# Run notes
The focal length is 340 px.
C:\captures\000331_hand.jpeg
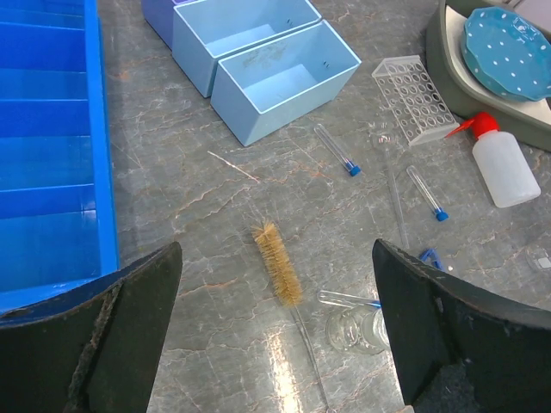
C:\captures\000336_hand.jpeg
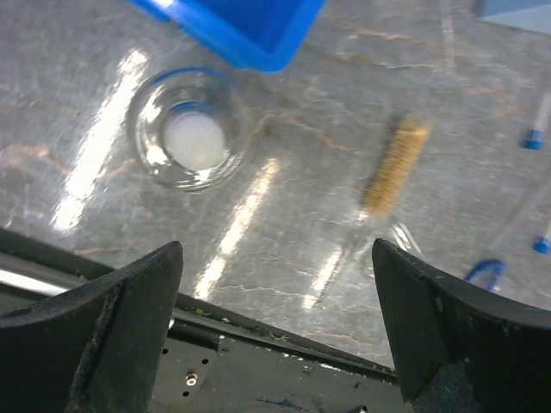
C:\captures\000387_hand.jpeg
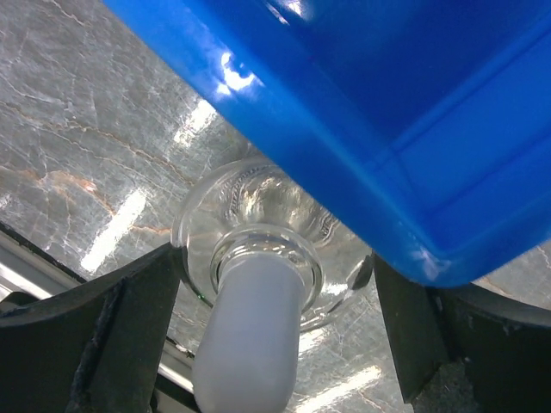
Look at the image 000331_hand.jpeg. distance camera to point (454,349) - 3.2 inches
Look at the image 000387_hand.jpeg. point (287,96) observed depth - 2.5 inches
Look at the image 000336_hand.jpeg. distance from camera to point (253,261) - 12.0 inches
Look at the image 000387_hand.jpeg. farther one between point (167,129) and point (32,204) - Point (32,204)
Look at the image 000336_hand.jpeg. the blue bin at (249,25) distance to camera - 9.4 inches
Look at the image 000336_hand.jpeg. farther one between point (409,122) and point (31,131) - Point (409,122)
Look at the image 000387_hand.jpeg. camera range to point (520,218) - 2.7 inches
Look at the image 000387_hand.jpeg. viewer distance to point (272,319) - 3.8 inches
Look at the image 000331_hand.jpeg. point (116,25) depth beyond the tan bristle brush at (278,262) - 2.4 inches
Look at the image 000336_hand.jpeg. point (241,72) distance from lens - 9.9 inches
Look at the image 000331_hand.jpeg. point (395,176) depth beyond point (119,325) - 14.8 inches
